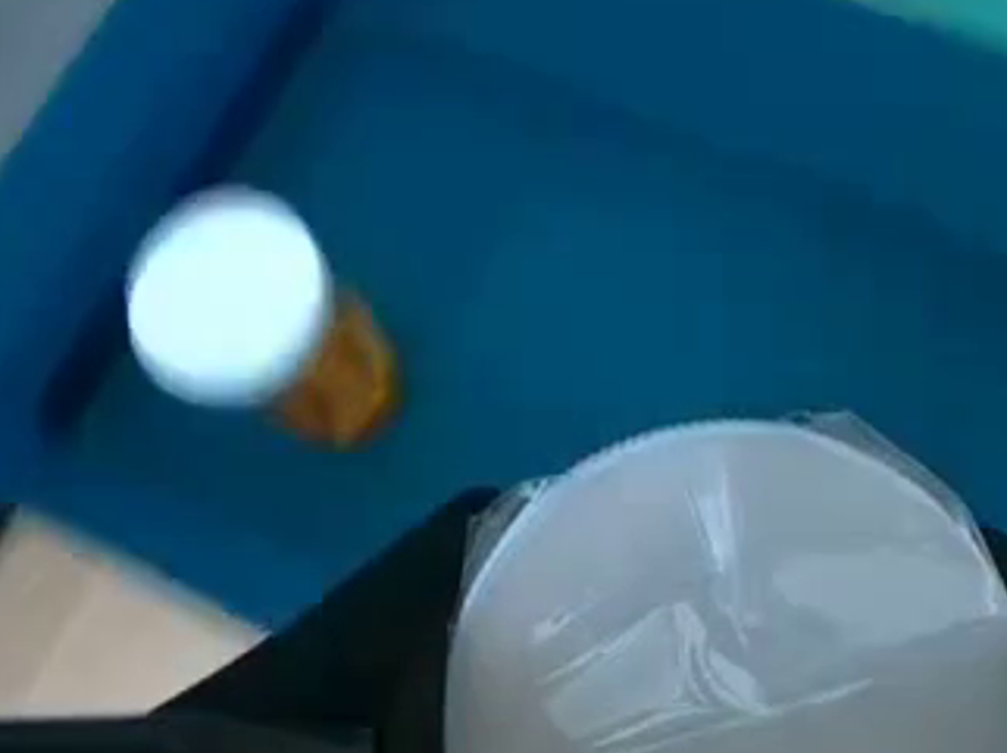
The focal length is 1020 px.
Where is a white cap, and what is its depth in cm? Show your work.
Position in the image: (229, 276)
Opposite edges: (229, 189), (229, 404)
Apparent size = 404 - 189 = 215 px
Physical size ≈ 5.0 cm
Depth = focal length · physical size / apparent size = 1020 · 5.0 / 215 = 23.7 cm
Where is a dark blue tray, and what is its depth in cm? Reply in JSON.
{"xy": [689, 195], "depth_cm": 29.7}
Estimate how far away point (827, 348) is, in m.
0.280
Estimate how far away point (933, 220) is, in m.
0.287
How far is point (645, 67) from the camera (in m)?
0.295
